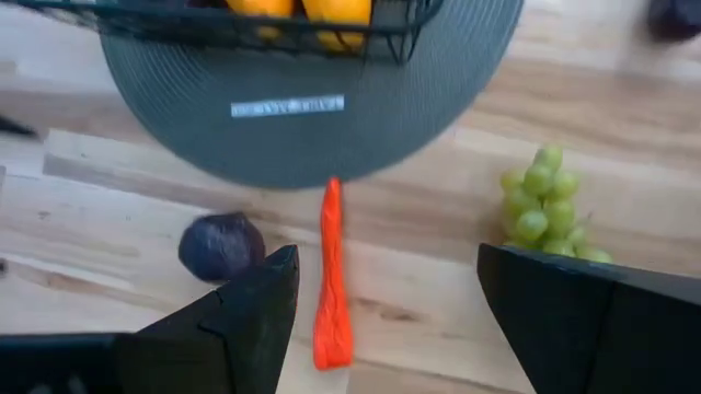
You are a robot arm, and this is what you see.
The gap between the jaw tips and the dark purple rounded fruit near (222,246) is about 181mm.
